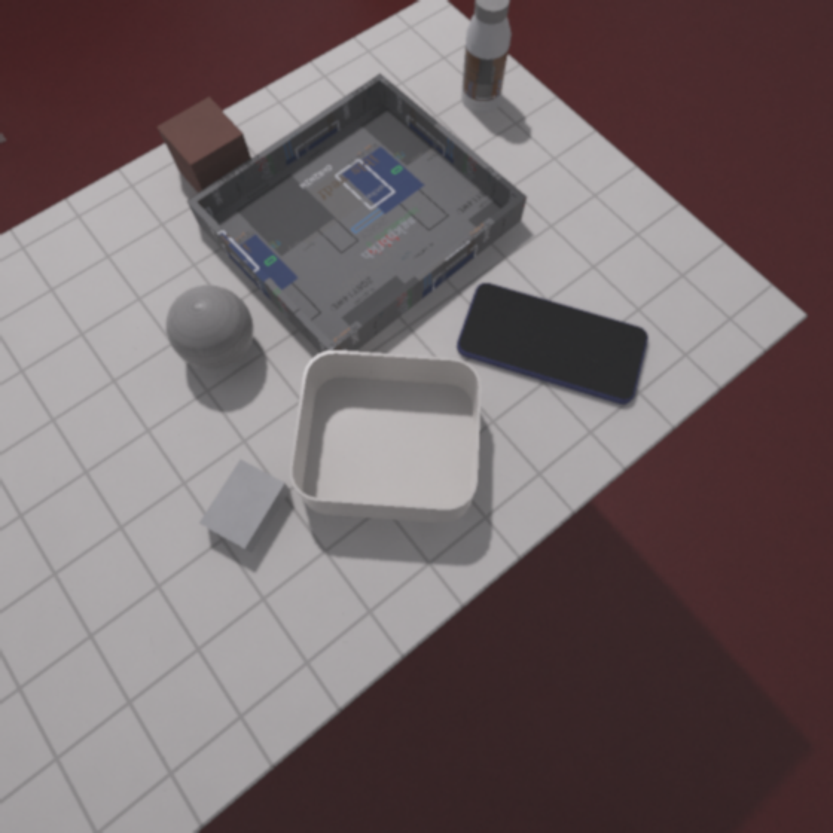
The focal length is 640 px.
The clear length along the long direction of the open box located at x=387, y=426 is 13.7 cm.
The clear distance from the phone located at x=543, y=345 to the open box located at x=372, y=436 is 2.7 cm.
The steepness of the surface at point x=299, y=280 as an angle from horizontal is 0°.
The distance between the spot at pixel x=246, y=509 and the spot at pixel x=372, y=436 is 11.8 cm.
